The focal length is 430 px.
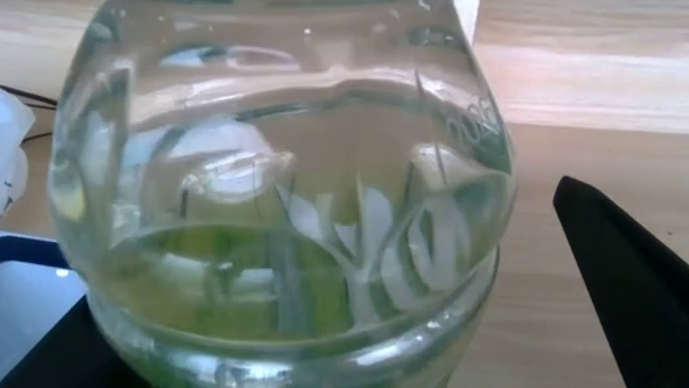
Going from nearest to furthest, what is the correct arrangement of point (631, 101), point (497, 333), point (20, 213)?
point (497, 333)
point (20, 213)
point (631, 101)

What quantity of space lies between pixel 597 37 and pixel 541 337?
0.904ft

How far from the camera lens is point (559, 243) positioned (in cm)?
28.7

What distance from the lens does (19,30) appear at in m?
0.466

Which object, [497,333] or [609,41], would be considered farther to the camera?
[609,41]

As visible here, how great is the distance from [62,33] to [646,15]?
552mm

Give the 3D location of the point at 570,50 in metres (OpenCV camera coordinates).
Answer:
(0.198, -0.126, 0.374)

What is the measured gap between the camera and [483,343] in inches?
8.92

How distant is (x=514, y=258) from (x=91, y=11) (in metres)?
0.462

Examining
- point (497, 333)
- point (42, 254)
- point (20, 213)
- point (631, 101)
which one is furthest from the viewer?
point (631, 101)

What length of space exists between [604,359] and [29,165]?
17.55 inches

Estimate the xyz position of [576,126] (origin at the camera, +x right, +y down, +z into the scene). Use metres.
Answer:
(0.228, -0.066, 0.415)

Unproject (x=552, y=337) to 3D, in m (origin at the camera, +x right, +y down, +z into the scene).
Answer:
(0.114, 0.079, 0.228)

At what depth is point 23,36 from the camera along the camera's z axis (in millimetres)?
469

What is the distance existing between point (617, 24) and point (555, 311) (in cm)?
26.2

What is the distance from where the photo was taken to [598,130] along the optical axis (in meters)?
0.408

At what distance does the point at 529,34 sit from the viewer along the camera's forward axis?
0.375m

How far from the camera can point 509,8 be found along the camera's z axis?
368 millimetres

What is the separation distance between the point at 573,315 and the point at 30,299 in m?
0.267

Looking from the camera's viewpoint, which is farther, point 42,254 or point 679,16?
point 679,16

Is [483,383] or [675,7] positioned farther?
[675,7]

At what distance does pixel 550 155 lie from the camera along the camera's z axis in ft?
1.234

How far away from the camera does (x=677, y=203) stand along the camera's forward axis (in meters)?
0.319
